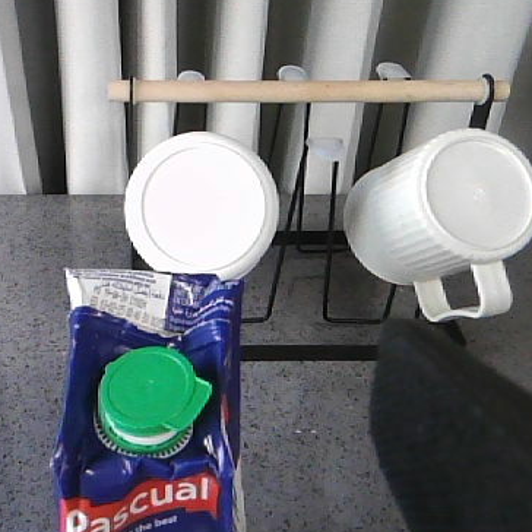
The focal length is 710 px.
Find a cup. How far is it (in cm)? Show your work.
Position in the image: (453, 206)
Edges: (412, 151), (496, 313)
Size in pixels = √((496 − 412)² + (313 − 151)²) = 182 px
Actual size ≈ 9.9 cm
Depth = focal length × actual size / size in pixels = 710 × 9.9 / 182 = 38.6 cm
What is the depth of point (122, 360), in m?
0.23
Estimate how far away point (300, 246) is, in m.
0.59
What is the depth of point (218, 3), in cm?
55.4
